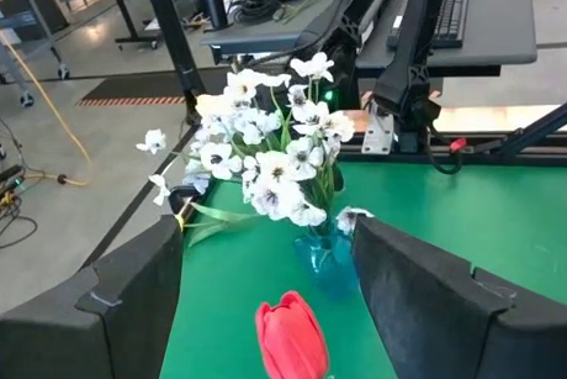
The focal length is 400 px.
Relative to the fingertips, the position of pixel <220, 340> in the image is lower.
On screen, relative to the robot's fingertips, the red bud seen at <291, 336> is lower.
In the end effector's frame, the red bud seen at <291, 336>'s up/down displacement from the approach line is 8.8 cm down.
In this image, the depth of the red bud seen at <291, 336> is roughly 19.1 cm.
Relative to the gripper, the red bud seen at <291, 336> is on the right.
